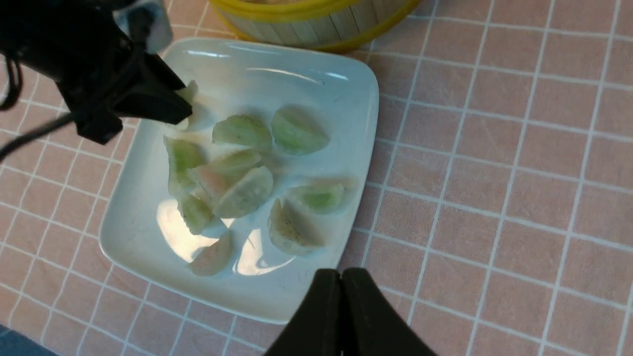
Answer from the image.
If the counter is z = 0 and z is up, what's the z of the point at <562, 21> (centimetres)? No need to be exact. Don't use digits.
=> zero centimetres
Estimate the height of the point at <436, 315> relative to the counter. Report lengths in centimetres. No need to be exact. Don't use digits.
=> zero centimetres
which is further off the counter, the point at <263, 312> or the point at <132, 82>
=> the point at <132, 82>
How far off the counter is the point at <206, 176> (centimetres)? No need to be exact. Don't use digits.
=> two centimetres
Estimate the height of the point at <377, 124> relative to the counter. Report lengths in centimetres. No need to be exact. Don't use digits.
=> two centimetres
